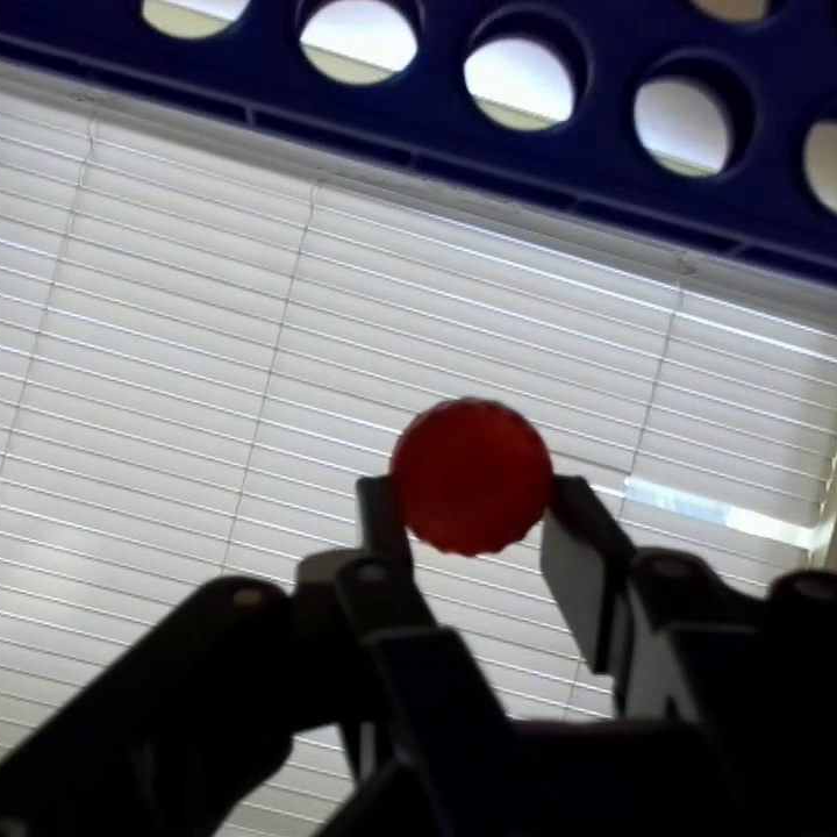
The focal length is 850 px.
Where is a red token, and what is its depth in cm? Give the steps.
Location: (470, 460)
Opposite edges: (451, 401), (493, 551)
Size in pixels = √((493 - 451)² + (551 - 401)²) = 156 px
True size ≈ 3.0 cm
Depth = focal length × true size / size in pixels = 850 × 3.0 / 156 = 16.3 cm
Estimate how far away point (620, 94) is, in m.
0.172
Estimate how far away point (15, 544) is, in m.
0.708
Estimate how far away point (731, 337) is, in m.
0.751
